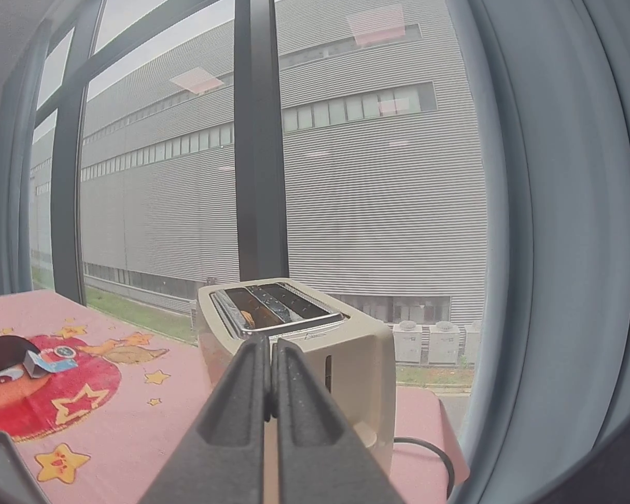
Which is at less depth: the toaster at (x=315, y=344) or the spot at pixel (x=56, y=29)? toaster at (x=315, y=344)
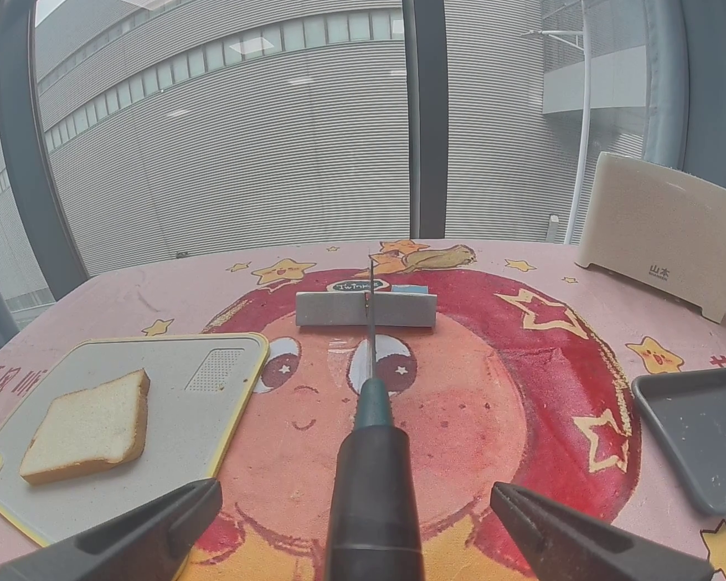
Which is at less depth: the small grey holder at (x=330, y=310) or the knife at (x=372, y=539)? knife
